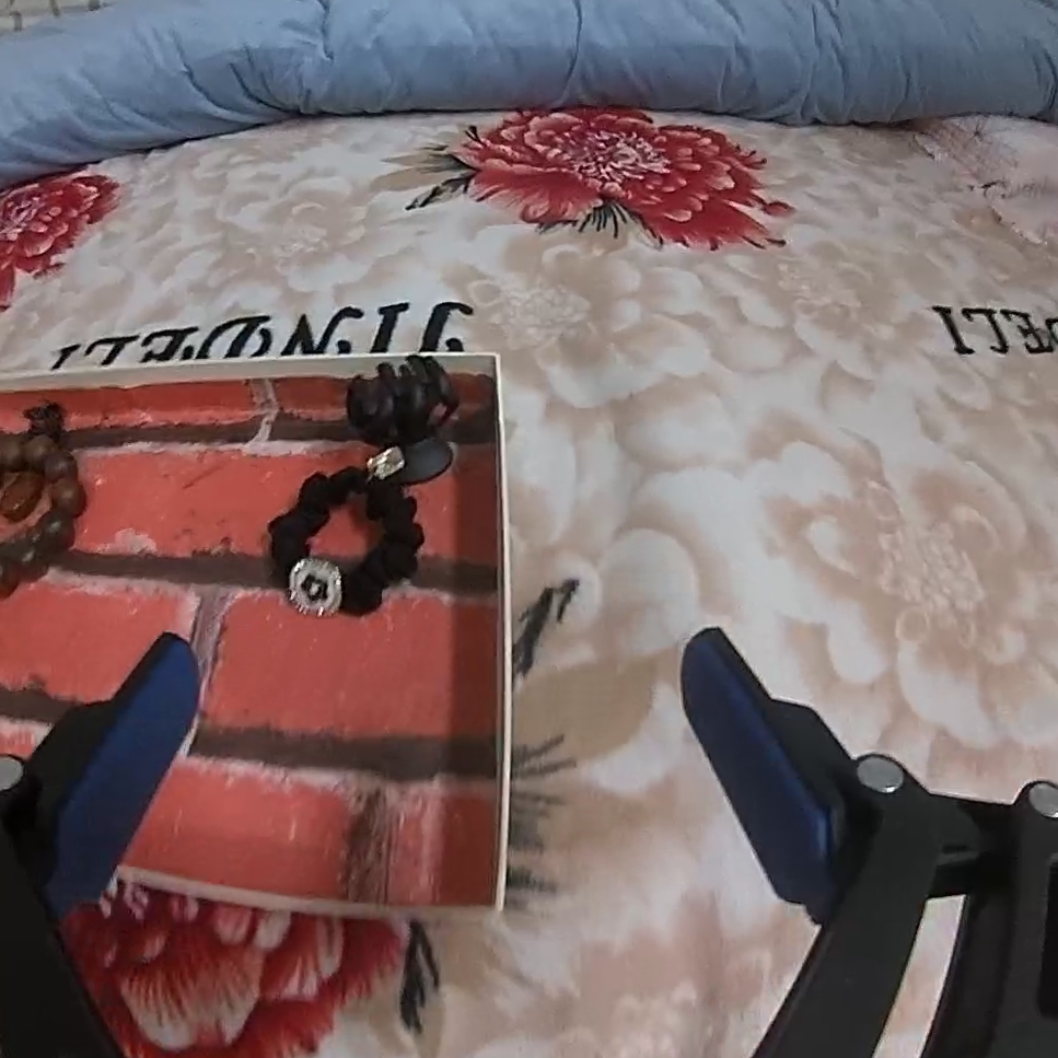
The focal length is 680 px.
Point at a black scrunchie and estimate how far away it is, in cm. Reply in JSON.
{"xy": [322, 590], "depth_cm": 26.4}
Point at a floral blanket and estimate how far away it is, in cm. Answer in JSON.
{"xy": [978, 486], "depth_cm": 26.5}
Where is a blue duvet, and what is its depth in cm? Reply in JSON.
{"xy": [790, 27], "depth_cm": 50.6}
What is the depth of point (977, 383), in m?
0.313
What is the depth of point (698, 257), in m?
0.402
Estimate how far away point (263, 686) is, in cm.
24.4
